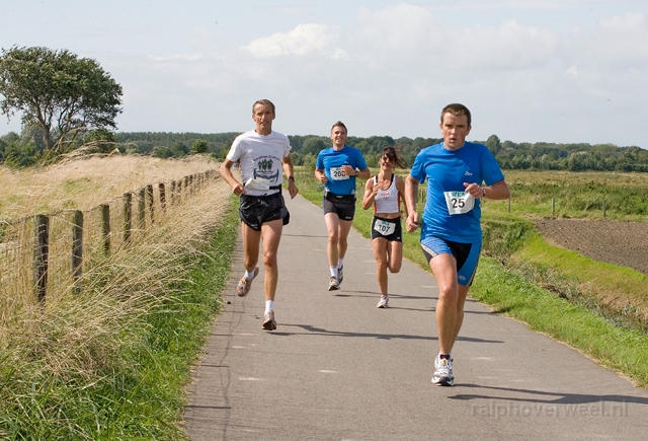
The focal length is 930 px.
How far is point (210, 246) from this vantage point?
14531 millimetres

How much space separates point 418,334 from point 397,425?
3.26 metres

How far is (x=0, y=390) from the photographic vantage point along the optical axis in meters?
4.97

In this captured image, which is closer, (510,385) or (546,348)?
(510,385)

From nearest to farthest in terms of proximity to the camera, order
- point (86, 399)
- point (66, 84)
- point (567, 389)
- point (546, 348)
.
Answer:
point (86, 399) < point (567, 389) < point (546, 348) < point (66, 84)

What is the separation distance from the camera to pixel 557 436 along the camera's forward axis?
5.61 m

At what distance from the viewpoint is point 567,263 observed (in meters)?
31.9

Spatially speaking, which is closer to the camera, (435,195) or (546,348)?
(435,195)

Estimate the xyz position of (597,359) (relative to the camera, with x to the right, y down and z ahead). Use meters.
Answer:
(2.37, 1.20, 8.02)

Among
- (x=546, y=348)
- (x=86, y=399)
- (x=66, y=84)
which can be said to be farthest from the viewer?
(x=66, y=84)

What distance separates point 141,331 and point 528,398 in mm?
3013

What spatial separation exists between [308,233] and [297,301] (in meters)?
10.7

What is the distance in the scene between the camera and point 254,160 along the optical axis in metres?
9.14

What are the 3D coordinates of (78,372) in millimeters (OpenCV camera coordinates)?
(-1465, 906, 5543)

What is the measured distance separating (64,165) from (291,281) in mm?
3836

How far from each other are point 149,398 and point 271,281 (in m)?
3.30

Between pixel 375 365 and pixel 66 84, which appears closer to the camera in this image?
pixel 375 365

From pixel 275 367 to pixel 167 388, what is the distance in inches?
54.3

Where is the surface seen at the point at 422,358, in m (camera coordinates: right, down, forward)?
(0.83, 1.16, 7.79)

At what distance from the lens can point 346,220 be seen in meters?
11.7

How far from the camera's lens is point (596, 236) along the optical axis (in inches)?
1654

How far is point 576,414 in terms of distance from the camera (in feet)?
20.1

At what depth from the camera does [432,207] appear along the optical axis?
7270 mm
